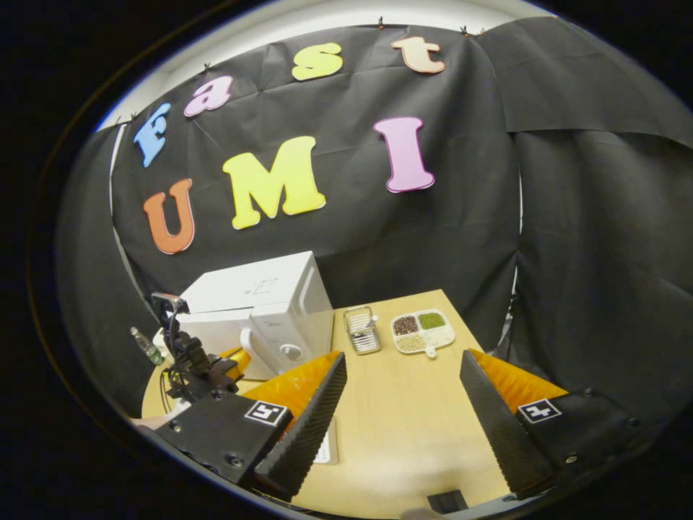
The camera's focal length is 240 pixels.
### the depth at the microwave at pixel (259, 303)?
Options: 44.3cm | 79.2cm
44.3cm

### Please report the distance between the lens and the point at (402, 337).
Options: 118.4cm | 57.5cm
57.5cm

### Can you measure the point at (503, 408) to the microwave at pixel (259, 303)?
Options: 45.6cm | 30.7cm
45.6cm

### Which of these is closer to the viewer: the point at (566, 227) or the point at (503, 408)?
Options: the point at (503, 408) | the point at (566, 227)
the point at (503, 408)

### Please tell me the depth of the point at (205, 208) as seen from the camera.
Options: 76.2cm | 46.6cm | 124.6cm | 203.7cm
76.2cm

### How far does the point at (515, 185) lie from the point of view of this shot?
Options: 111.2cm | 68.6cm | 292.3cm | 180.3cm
68.6cm

